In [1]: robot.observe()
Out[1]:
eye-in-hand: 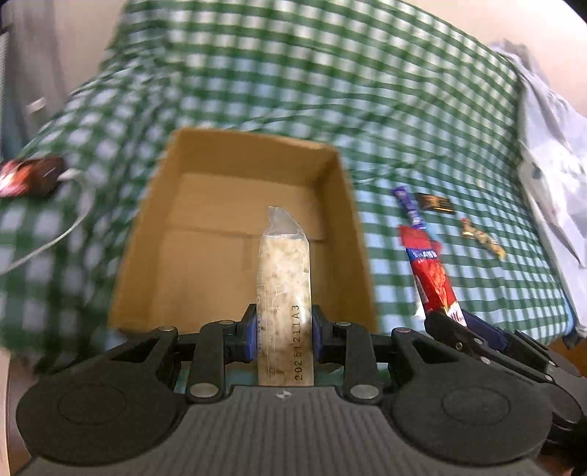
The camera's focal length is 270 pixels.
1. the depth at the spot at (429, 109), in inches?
25 inches.
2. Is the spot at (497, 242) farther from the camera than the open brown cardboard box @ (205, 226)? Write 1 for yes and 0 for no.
1
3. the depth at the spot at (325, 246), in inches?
18 inches.
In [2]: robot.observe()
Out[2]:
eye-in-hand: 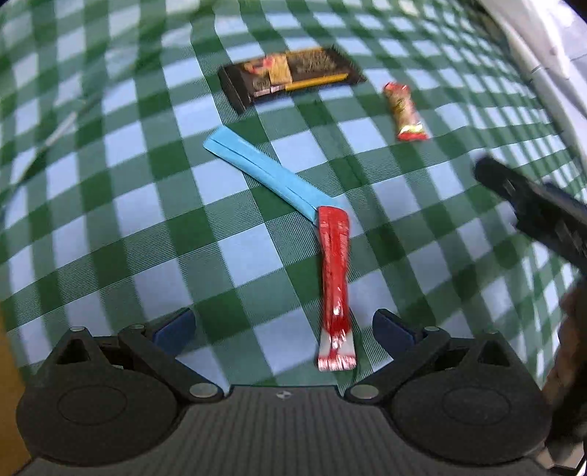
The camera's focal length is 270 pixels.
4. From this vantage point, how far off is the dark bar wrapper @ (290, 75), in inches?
8 inches.
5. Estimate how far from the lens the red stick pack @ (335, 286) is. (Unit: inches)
6 inches.
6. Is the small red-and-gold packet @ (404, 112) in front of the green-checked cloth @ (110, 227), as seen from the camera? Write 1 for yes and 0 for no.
0
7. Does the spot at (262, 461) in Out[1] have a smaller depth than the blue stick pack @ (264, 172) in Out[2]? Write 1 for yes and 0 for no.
1
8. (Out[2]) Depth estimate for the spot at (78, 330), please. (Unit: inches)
3 inches.
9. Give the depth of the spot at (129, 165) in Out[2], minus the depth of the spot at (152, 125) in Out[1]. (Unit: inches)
-14 inches.
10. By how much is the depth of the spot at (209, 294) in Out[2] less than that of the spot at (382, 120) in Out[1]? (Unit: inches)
18 inches.
